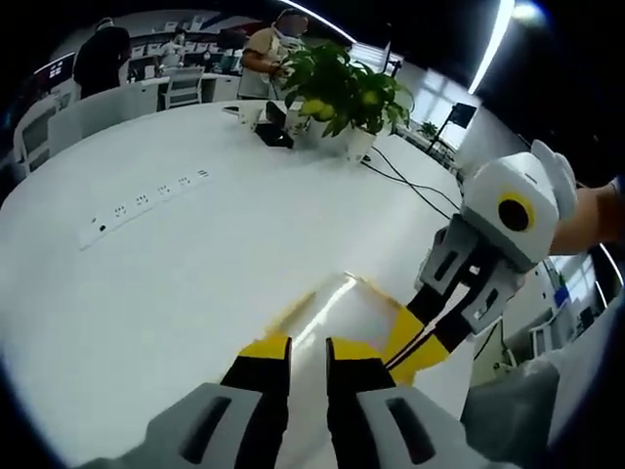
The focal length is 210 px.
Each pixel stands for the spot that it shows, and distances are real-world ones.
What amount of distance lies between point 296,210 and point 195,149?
0.294m

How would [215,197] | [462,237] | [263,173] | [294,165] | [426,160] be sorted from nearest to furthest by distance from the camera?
[462,237] → [215,197] → [263,173] → [294,165] → [426,160]

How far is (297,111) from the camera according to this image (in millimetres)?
528

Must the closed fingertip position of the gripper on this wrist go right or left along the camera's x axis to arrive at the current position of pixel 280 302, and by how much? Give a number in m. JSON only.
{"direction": "left", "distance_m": 0.028}

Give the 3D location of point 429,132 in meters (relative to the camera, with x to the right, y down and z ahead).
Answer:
(2.599, -2.360, 3.409)

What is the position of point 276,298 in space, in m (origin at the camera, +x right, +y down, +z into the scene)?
(-0.035, 0.063, 0.225)

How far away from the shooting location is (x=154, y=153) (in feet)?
1.112

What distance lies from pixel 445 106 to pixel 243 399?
19.530 feet

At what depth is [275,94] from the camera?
0.970m

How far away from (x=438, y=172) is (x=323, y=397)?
131.4cm

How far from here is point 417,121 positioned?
4.086 meters

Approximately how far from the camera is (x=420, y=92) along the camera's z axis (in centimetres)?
370.0

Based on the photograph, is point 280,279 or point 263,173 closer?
point 280,279

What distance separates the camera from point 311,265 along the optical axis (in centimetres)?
27.2

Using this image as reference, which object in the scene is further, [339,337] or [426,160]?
[426,160]

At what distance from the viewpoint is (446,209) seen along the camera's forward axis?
2.038ft

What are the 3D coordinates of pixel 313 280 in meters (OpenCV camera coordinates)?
(0.007, 0.048, 0.256)

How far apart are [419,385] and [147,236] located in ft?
1.328

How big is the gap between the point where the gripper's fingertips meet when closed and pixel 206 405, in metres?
0.088

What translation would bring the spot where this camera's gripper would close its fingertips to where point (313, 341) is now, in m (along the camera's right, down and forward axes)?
(0.009, 0.055, 0.078)

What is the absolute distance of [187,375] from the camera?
13.6 centimetres

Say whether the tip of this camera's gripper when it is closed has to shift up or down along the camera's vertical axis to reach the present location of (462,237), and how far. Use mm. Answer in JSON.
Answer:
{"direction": "up", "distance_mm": 54}

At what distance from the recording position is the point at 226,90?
2.218 meters

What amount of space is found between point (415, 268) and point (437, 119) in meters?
5.497

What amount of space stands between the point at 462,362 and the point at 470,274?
231 mm

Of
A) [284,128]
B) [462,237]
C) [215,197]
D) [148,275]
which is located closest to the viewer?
[462,237]

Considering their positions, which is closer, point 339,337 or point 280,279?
point 339,337
